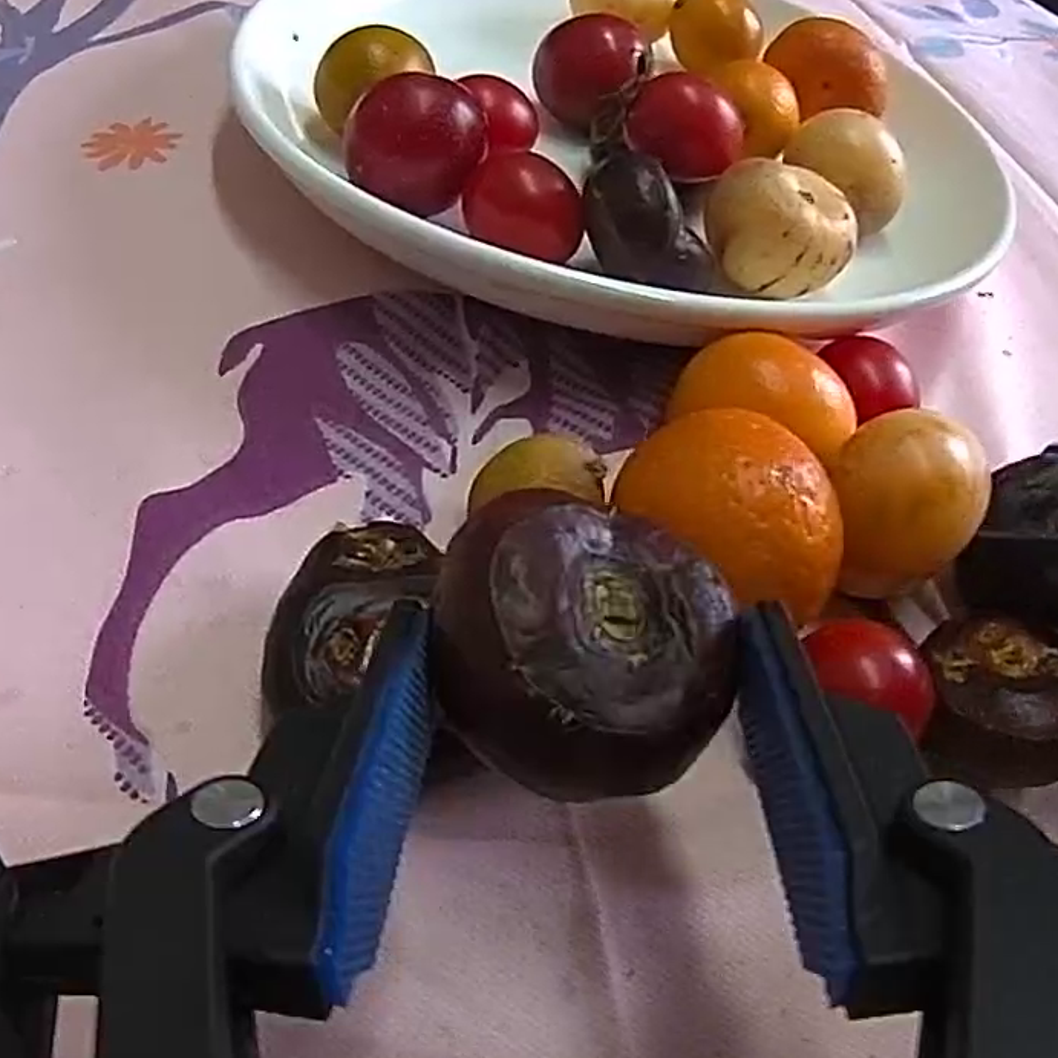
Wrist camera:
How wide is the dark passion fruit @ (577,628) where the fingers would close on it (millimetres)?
About 40 millimetres.
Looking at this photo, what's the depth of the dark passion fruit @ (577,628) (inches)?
About 4.5 inches.
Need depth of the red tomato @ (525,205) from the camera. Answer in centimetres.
About 22.8 centimetres.
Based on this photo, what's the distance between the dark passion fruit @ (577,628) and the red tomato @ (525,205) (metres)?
About 0.136 metres.
